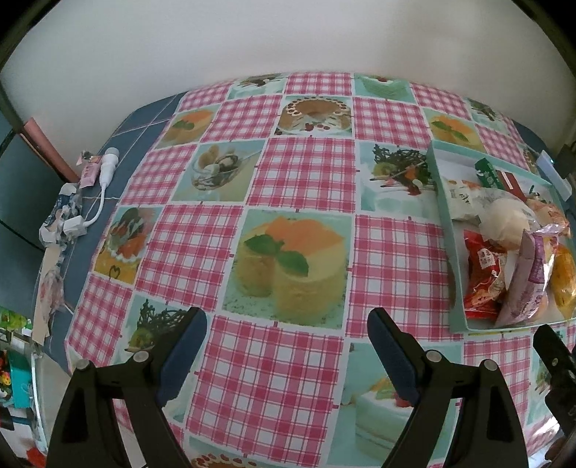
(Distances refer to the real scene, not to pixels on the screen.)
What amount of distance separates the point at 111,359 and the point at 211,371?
0.467 ft

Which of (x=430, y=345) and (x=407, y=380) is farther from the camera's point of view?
(x=430, y=345)

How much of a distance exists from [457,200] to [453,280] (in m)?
0.09

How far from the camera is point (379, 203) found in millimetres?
227

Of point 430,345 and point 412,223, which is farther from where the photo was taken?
point 412,223

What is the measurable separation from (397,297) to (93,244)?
433 mm

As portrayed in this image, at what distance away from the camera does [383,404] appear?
131mm

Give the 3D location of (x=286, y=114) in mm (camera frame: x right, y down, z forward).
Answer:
(-1, -193, 329)

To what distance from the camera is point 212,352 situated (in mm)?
176

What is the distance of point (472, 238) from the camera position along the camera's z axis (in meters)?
0.15

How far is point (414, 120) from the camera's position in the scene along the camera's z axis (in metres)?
0.29

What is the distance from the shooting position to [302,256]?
21.1 cm

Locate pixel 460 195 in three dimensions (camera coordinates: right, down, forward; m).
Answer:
(0.192, -0.046, 0.196)

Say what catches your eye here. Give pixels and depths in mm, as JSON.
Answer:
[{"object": "box", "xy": [443, 202], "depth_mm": 194}]

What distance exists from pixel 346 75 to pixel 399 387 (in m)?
0.47

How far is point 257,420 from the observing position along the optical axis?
138mm

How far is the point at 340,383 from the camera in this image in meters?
0.15

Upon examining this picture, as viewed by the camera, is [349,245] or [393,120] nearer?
[349,245]
